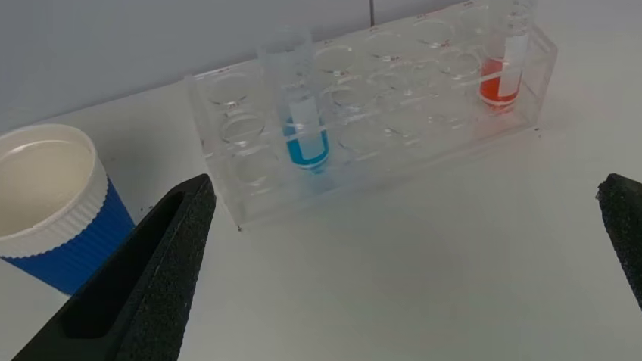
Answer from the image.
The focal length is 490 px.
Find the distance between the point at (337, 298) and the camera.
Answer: around 0.311 m
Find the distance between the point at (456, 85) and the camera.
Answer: around 0.338 m
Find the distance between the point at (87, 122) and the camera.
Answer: around 0.460 m
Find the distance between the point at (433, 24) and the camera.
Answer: around 0.351 m
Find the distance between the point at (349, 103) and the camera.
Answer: around 0.320 m
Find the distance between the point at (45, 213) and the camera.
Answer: around 0.323 m
